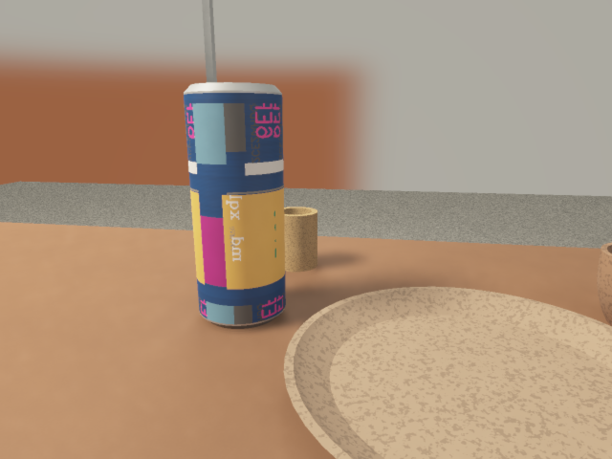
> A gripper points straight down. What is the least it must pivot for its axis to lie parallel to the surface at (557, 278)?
90°
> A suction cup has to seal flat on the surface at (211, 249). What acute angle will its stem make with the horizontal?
0°
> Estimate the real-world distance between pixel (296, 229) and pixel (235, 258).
10.2 cm
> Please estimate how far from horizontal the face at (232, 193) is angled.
90°
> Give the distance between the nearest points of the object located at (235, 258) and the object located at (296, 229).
4.9 cm
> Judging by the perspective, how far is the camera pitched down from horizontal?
15°
